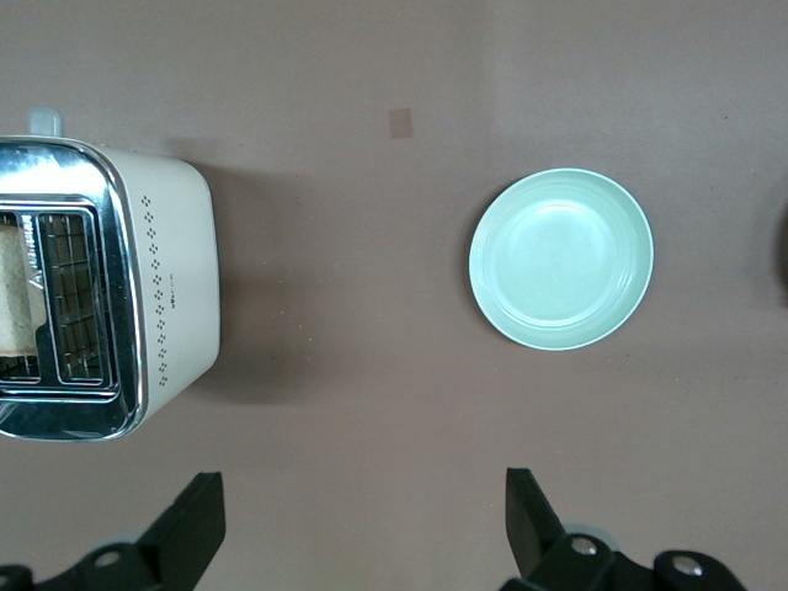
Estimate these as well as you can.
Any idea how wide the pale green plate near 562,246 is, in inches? 7.9 in
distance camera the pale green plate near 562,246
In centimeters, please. 52.9 cm
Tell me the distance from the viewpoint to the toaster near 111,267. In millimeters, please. 367 mm
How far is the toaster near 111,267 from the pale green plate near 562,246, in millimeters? 437 mm
